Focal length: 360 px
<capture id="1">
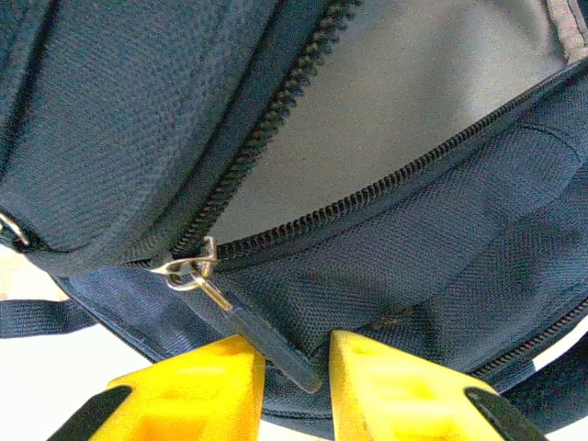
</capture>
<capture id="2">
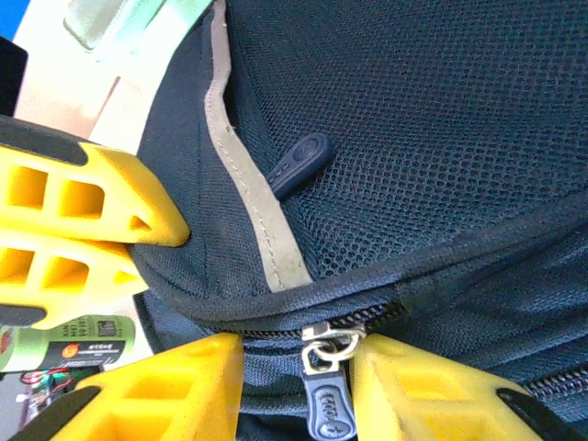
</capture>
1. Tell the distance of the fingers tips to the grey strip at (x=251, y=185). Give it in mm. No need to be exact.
46 mm
